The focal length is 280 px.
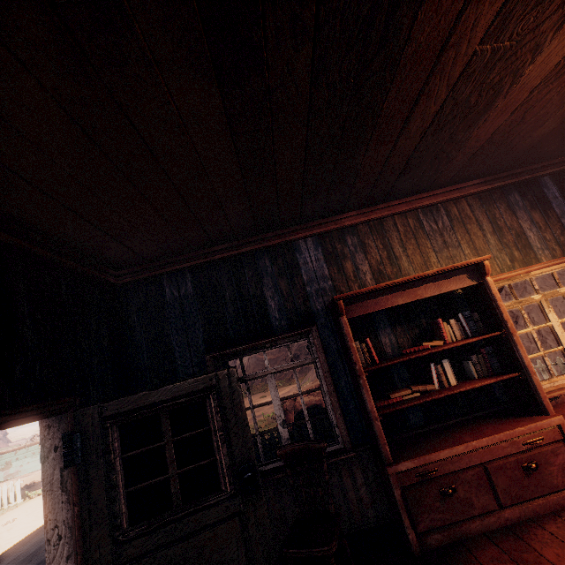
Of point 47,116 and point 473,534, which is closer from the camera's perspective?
point 47,116

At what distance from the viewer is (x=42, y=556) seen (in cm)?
485

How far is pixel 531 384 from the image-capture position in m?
3.21

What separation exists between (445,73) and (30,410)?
4325mm

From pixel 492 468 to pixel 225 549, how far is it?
282 cm

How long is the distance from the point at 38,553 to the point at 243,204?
7132 millimetres

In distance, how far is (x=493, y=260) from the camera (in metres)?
4.14

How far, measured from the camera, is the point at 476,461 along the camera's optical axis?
9.78ft

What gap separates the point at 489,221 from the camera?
430 centimetres

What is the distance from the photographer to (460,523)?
2.87 metres

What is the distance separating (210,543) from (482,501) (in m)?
2.74

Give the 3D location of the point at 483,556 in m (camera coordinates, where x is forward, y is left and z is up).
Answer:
(2.56, -1.82, -2.48)

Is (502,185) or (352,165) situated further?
(502,185)

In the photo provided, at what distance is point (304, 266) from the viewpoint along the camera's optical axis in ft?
13.8

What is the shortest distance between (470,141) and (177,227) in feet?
11.8

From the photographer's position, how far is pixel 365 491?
3438 millimetres

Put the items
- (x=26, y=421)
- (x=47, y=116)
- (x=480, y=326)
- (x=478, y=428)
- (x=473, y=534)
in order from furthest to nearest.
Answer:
1. (x=480, y=326)
2. (x=478, y=428)
3. (x=473, y=534)
4. (x=26, y=421)
5. (x=47, y=116)

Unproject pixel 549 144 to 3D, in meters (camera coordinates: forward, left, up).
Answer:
(3.89, -3.68, 1.90)

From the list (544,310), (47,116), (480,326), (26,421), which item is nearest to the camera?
(47,116)

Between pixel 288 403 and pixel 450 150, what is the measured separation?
998 centimetres

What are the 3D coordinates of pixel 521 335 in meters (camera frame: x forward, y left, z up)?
(10.74, -9.08, -2.00)

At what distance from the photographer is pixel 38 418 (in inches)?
93.2

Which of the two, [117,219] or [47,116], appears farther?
[117,219]
